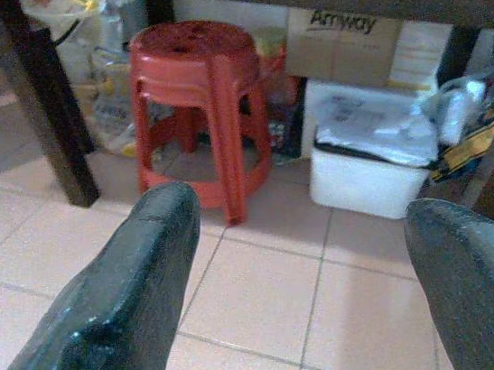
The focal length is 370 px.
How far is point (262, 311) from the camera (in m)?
0.850
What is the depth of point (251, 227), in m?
1.033
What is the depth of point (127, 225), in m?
0.074
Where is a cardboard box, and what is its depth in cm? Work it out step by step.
Pixel: (340, 47)
Opposite edges: (287, 41), (392, 53)
Span in pixels = √((392 − 287)² + (53 − 41)²) = 106 px
True span ≈ 29.5 cm
Depth = focal length × true span ÷ span in pixels = 370 × 29.5 ÷ 106 = 103.0 cm
